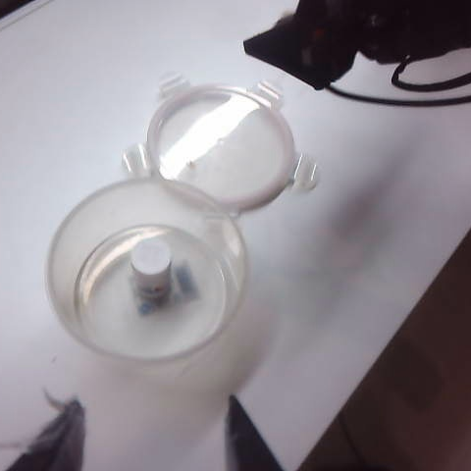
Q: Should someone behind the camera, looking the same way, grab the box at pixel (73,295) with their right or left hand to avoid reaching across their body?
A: Left.
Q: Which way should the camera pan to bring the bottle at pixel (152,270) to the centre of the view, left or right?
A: Left.
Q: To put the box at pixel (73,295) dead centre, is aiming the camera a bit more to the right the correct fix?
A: No.
